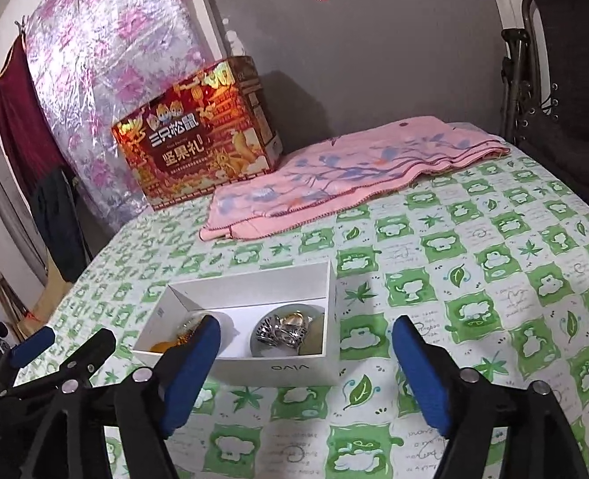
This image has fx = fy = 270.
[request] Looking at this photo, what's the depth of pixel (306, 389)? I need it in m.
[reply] Its depth is about 0.184 m.
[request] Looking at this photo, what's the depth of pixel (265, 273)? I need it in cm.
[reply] I'd estimate 24.8 cm.
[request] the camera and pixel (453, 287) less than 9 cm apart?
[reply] no
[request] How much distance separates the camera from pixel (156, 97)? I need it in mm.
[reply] It's 517 mm away.
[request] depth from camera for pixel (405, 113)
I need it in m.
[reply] It's about 0.642 m away.
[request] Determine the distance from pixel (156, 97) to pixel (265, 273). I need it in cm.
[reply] ~53.8 cm
